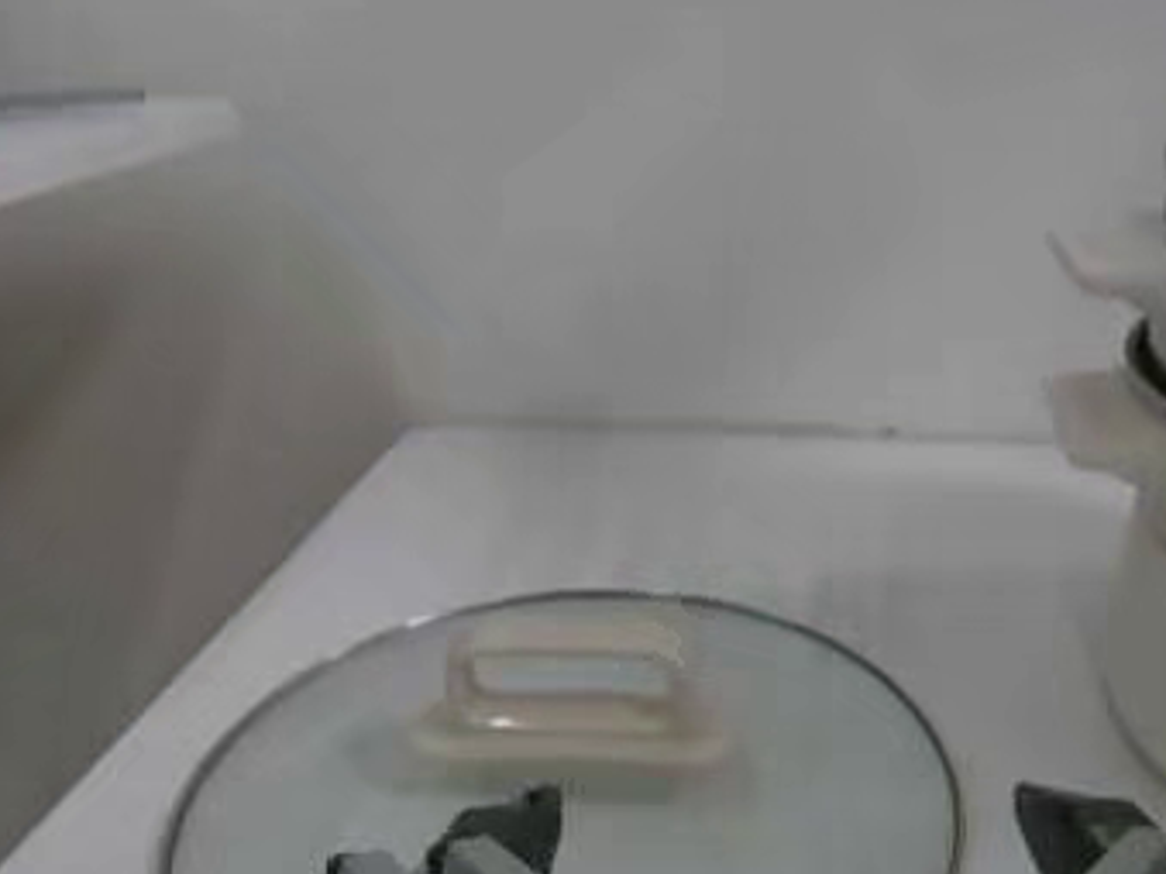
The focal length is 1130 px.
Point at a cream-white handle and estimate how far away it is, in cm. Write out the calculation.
Pixel: (1123, 438)
Endpoints: (1083, 467), (1148, 406)
Size in pixels = √((1148 - 1083)² + (467 - 406)²) = 89 px
Real size ≈ 3.1 cm
Distance = focal length · real size / size in pixels = 1130 · 3.1 / 89 = 39.4 cm
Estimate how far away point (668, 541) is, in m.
0.607
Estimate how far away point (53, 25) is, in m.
0.672
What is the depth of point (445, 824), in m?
0.407
